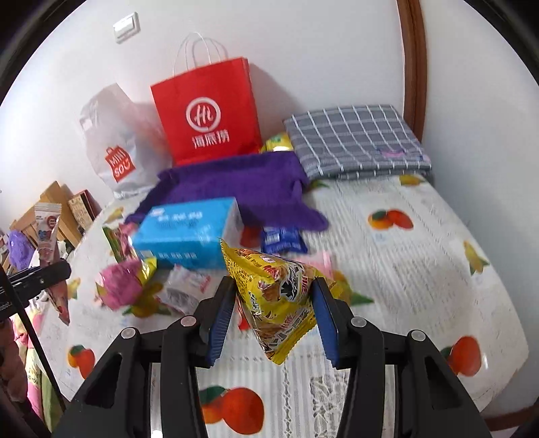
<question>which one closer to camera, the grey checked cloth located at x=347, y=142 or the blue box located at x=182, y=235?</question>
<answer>blue box</answer>
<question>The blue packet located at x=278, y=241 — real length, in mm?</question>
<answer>59</answer>
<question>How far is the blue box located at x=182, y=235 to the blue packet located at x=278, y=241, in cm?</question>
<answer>12.7</answer>
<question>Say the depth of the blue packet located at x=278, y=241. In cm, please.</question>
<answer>27.8</answer>
